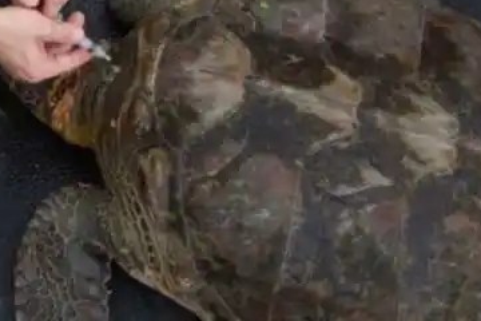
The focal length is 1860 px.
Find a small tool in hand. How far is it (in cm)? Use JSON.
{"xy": [88, 43], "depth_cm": 199.9}
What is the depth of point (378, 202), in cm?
188.0
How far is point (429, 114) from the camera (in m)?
1.915
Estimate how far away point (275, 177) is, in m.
1.901
